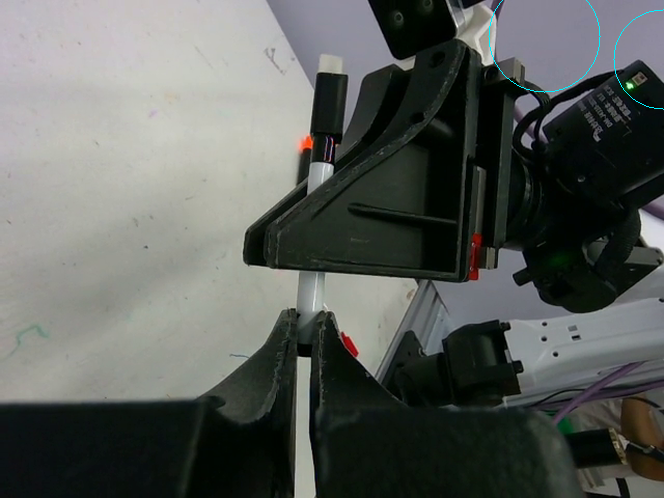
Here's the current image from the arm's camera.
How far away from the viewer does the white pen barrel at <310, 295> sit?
0.137 m.
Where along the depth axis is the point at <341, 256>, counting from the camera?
0.143 m.
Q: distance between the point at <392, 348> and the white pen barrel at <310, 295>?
0.442 m.
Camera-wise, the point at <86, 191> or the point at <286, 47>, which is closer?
The point at <86, 191>.
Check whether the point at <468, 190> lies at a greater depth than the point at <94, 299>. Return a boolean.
False
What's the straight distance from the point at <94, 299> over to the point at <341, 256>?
0.194 m.
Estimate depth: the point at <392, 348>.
0.555 m.
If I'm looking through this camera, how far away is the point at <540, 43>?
0.600 m.
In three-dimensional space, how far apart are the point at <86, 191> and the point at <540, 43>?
0.636 m.
